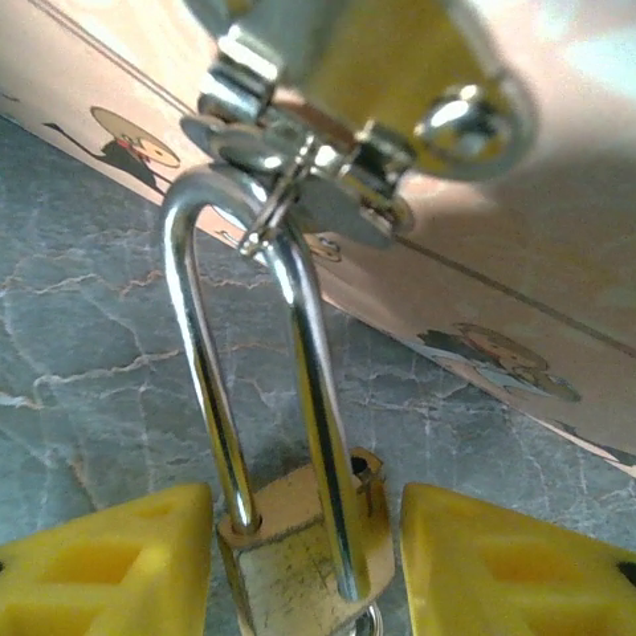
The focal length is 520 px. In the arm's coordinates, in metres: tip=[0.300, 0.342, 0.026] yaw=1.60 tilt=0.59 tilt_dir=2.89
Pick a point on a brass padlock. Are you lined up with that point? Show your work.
Brass padlock: pixel (300, 563)
Going straight down, the gripper lands at: (309, 508)
Offset right in the image ≈ -0.004 m
Offset up in the image ≈ -0.005 m
Image right, in the arm's axes = (cos(yaw), sin(yaw)) = (cos(1.60), sin(1.60)) = (-0.029, 1.000)
Image up, in the arm's axes = (-sin(yaw), cos(yaw)) = (-1.000, -0.029)
Move = offset right × image right + offset up × image up = -0.004 × (-0.029, 1.000) + (-0.005) × (-1.000, -0.029) = (0.005, -0.004) m
Target = tip + move = (0.300, 0.342) + (0.005, -0.004) = (0.305, 0.338) m
Distance to move = √(0.005² + (-0.004)²) = 0.006 m
Lined up (within 0.02 m)? 0.006 < 0.02, so yes
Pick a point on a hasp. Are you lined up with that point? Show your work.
Hasp: pixel (292, 158)
Going straight down, the gripper lands at: (309, 508)
Offset right in the image ≈ -0.012 m
Offset up in the image ≈ 0.043 m
Image right, in the arm's axes = (cos(yaw), sin(yaw)) = (cos(1.60), sin(1.60)) = (-0.029, 1.000)
Image up, in the arm's axes = (-sin(yaw), cos(yaw)) = (-1.000, -0.029)
Move = offset right × image right + offset up × image up = -0.012 × (-0.029, 1.000) + 0.043 × (-1.000, -0.029) = (-0.043, -0.013) m
Target = tip + move = (0.300, 0.342) + (-0.043, -0.013) = (0.257, 0.329) m
Distance to move = √((-0.043)² + (-0.013)²) = 0.045 m
Lined up (within 0.02 m)? 0.045 ≥ 0.02, so no
